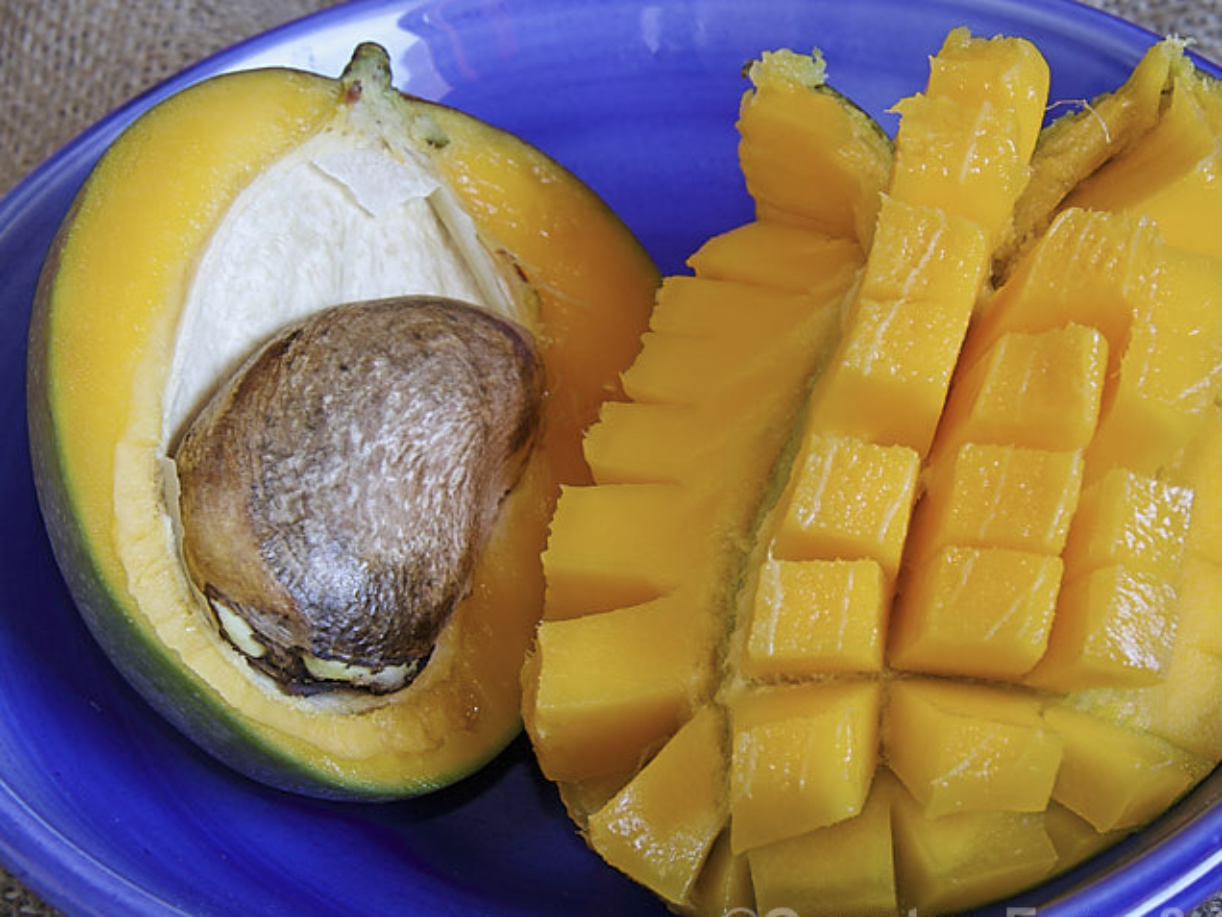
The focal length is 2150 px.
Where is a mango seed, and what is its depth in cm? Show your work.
Position in the image: (354, 485)
Endpoints: (250, 662), (465, 304)
Apparent span = sqrt((465 - 250)**2 + (662 - 304)**2) = 418 px
True span ~ 5.3 cm
Depth = focal length * true span / apparent span = 2150 * 5.3 / 418 = 27.3 cm
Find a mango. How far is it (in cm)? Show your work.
Position in the image: (948, 500)
Endpoints: (686, 908), (1209, 93)
Apparent span = sqrt((1209 - 686)**2 + (908 - 93)**2) = 968 px
True span ~ 11.4 cm
Depth = focal length * true span / apparent span = 2150 * 11.4 / 968 = 25.3 cm
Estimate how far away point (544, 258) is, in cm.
30.2
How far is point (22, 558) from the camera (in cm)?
29.1
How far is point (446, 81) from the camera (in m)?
0.351
